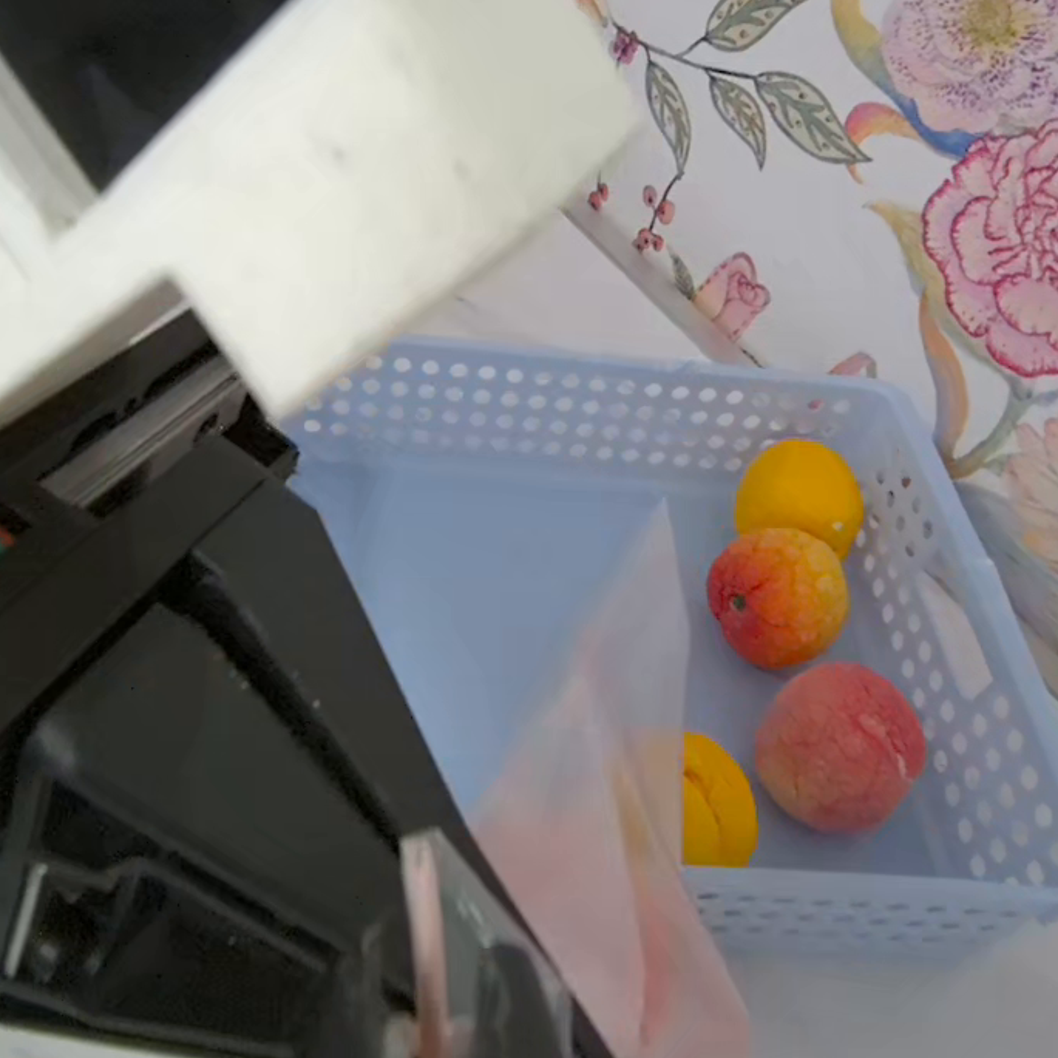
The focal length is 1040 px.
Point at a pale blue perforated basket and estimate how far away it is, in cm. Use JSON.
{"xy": [488, 462], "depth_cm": 57.1}
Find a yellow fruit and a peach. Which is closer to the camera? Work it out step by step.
Yellow fruit: pixel (797, 488), depth ≈ 51.9 cm
Peach: pixel (839, 752), depth ≈ 43.4 cm
Compare the depths: 43.4 < 51.9
Answer: peach
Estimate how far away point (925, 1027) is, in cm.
41.3
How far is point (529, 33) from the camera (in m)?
0.074
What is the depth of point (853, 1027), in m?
0.410
